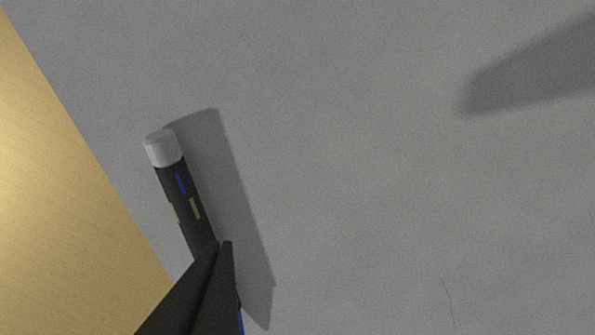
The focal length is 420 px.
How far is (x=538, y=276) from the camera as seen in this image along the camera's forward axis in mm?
161

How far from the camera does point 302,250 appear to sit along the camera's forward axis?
15.7 cm

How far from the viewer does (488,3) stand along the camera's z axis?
0.116 meters

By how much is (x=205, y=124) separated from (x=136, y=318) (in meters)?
0.096

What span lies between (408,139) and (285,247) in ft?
0.199

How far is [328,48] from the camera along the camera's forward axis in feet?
0.401

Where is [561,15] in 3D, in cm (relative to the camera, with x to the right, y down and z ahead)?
(7.4, -4.3, 11.7)

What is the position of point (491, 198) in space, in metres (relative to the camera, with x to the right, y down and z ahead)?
(0.068, 0.011, 0.145)

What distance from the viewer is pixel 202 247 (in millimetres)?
145

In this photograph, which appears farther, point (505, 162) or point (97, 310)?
point (97, 310)

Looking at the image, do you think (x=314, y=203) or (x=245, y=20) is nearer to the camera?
(x=245, y=20)

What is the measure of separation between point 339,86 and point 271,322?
10.5 centimetres

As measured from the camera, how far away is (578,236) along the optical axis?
0.499ft

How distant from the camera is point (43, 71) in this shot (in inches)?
4.99

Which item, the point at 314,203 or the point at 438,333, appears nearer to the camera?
the point at 314,203

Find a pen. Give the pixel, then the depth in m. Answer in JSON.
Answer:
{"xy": [181, 193], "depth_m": 0.135}

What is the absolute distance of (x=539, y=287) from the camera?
16.4 cm

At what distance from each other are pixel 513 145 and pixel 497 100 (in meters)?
0.017
